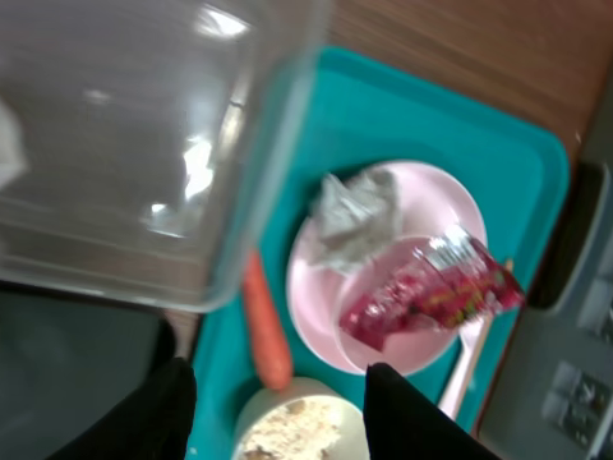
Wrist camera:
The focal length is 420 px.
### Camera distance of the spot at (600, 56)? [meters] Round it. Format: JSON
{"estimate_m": 0.41}

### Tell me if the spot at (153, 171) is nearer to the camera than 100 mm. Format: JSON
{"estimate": false}

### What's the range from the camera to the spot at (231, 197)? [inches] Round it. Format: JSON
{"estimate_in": 12}

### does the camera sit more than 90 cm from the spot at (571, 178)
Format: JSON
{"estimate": false}

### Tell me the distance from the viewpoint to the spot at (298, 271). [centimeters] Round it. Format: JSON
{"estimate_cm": 32}

